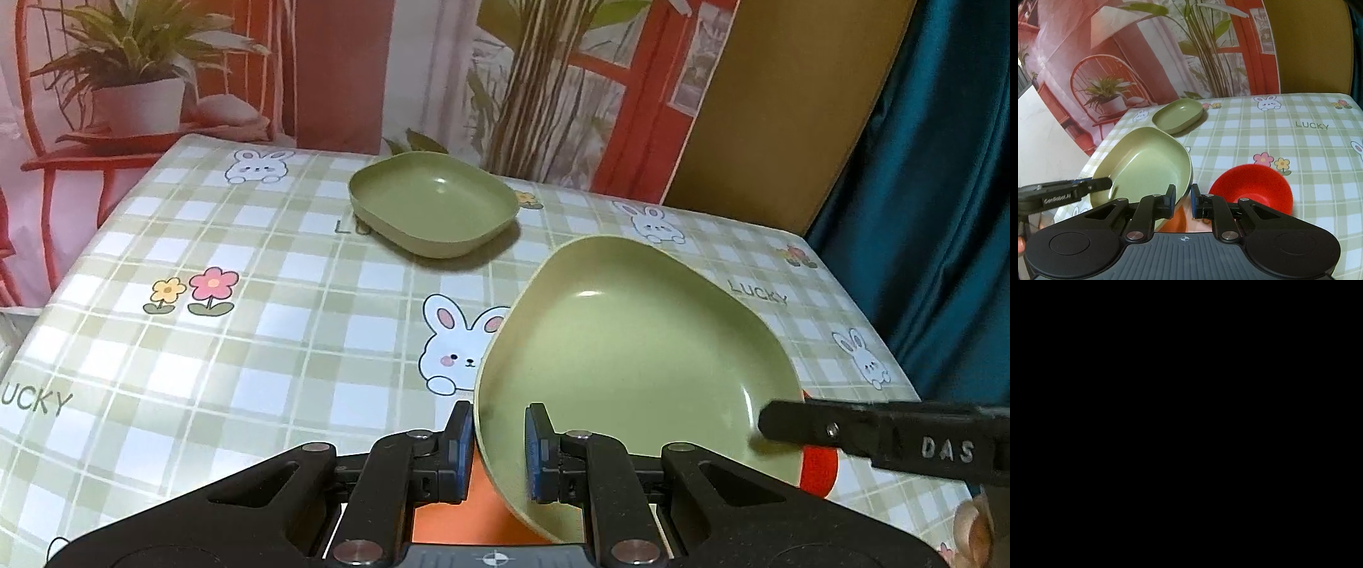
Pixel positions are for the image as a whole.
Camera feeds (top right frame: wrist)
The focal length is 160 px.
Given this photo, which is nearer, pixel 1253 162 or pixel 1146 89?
pixel 1253 162

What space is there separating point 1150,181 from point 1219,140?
0.769 ft

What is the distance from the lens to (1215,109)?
1.555 feet

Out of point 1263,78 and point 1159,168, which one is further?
point 1263,78

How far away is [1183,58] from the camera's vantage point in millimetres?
491

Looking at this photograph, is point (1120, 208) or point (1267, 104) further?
point (1267, 104)

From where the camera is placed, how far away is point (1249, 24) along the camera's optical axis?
12.89 inches

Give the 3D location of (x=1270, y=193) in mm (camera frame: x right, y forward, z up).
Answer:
(133, 215, -67)

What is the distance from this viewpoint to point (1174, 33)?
0.415 metres

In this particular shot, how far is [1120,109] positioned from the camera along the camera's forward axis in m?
0.759

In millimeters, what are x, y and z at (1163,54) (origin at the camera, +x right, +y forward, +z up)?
(-67, 489, 333)

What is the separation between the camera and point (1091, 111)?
77.3cm

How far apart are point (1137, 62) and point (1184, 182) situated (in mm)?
542

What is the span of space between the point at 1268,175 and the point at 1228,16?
1.437 feet

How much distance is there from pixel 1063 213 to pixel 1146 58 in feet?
1.997

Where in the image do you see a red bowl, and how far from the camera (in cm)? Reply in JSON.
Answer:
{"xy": [1252, 189], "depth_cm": 23.6}

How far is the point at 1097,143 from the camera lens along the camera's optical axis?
3.117ft

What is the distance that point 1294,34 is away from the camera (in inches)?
11.83
